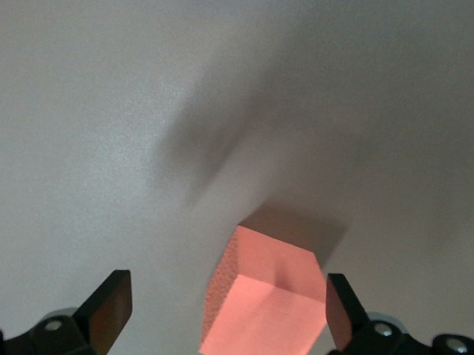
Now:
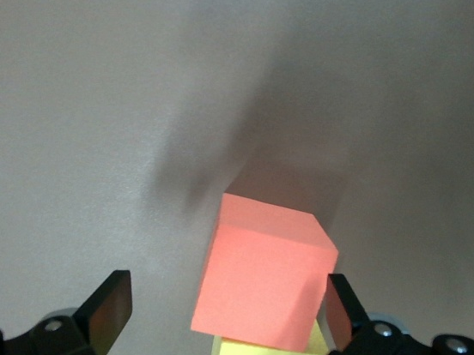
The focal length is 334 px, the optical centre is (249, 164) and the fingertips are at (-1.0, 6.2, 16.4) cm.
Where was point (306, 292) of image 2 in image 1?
[304, 338]
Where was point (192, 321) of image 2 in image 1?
[202, 347]
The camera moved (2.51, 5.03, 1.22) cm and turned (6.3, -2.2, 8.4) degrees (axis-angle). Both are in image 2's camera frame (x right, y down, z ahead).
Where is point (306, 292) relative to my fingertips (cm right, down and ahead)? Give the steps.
Match in image 1: (304, 338)
Lens distortion: small
Corrected for the turn = (304, 338) rotated by (-6.3, 2.2, -8.4) degrees = (351, 378)
Disparity in y = 378 − 292 = 86 px
Pixels from centre = 378 − 164 = 214 px
Depth = (focal length × move down − pixels from centre × move ahead) / disparity = (334 × 5.03 − 214 × 1.22) / 86 = (1680.02 − 261.08) / 86 = 1418.94 / 86 = 16.5 cm
Right of the camera = (x − centre x) × depth / focal length = (306 − 249) × 16.5 / 334 = 2.8 cm
Down from the camera = (y − centre y) × depth / focal length = (292 − 164) × 16.5 / 334 = 6.3 cm
From the fingertips = (right, down, depth) − fingertips = (2.8, 6.3, 16.5) − (-1.0, 6.2, 16.4) = (3.8, 0.1, 0.1) cm
Between the fingers? maybe
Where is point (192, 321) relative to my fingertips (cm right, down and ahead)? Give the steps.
Match in image 1: (202, 347)
Lens distortion: small
Corrected for the turn = (202, 347) rotated by (-6.3, 2.2, -8.4) degrees = (244, 402)
Disparity in y = 402 − 321 = 81 px
Pixels from centre = 402 − 164 = 238 px
Depth = (focal length × move down − pixels from centre × move ahead) / disparity = (334 × 5.03 − 238 × 1.22) / 81 = (1680.02 − 290.36) / 81 = 1389.66 / 81 = 17.2 cm
Right of the camera = (x − centre x) × depth / focal length = (192 − 249) × 17.2 / 334 = -2.9 cm
Down from the camera = (y − centre y) × depth / focal length = (321 − 164) × 17.2 / 334 = 8.1 cm
From the fingertips = (right, down, depth) − fingertips = (-2.9, 8.1, 17.2) − (-1.0, 6.2, 16.4) = (-1.9, 1.9, 0.8) cm
Between the fingers? no
